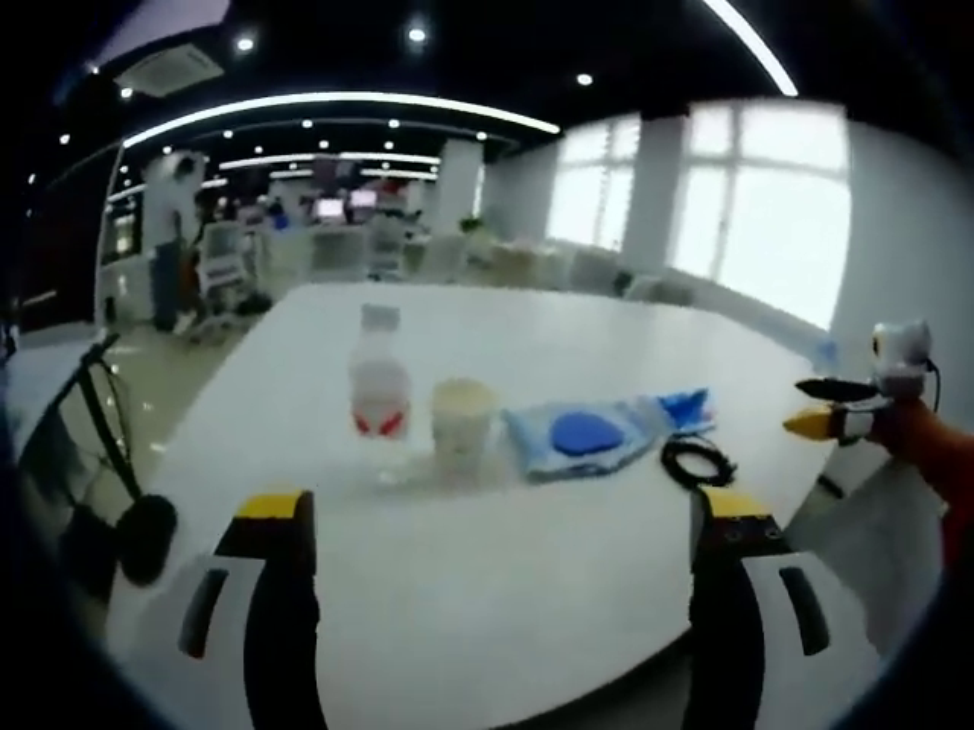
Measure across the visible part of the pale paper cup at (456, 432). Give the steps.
Actual span: about 5.5 cm
Endpoints: (432, 432), (489, 432)
Span in the image = 489 - 432 = 57 px
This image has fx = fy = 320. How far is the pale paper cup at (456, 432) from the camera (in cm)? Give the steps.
Depth = focal length * actual span / span in the image = 320 * 5.5 / 57 = 30.9 cm
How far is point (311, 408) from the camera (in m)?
0.375
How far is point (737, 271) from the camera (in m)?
2.014
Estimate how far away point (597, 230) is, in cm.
355.3
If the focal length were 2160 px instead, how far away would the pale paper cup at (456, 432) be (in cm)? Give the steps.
Depth = focal length * actual span / span in the image = 2160 * 5.5 / 57 = 208.4 cm
